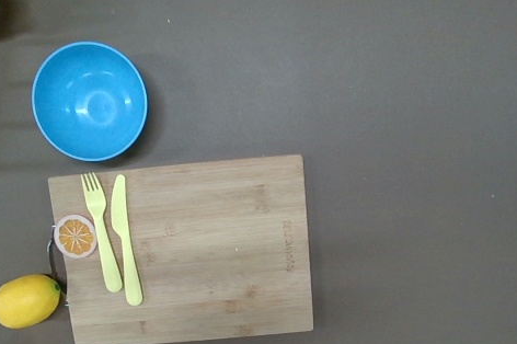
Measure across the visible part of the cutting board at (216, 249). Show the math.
True size ≈ 32.2 cm
Edges: (65, 261), (306, 243)
Apparent size = √((306 − 65)² + (261 − 243)²) = 242 px
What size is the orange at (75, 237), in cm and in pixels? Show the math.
True size ≈ 5.7 cm
Edges: (75, 215), (75, 258)
Apparent size = 258 − 215 = 43 px
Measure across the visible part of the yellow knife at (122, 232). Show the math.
True size ≈ 16.9 cm
Edges: (115, 179), (133, 305)
Apparent size = √((133 − 115)² + (305 − 179)²) = 127 px
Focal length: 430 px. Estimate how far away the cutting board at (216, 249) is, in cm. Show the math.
Distance from the camera = focal length × true size ÷ apparent size = 430 × 32.2 ÷ 242 = 57.2 cm
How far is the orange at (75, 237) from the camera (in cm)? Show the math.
Distance from the camera = focal length × true size ÷ apparent size = 430 × 5.7 ÷ 43 = 57.0 cm
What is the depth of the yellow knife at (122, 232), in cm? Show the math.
Distance from the camera = focal length × true size ÷ apparent size = 430 × 16.9 ÷ 127 = 57.2 cm
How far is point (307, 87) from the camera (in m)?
0.540
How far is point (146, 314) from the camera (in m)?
0.577
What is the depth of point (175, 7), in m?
0.526
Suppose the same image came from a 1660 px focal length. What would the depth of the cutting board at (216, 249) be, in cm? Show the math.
Distance from the camera = focal length × true size ÷ apparent size = 1660 × 32.2 ÷ 242 = 220.9 cm
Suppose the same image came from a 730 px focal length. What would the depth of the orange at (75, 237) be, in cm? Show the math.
Distance from the camera = focal length × true size ÷ apparent size = 730 × 5.7 ÷ 43 = 96.8 cm
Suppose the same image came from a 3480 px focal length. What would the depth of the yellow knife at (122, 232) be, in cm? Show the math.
Distance from the camera = focal length × true size ÷ apparent size = 3480 × 16.9 ÷ 127 = 463.1 cm
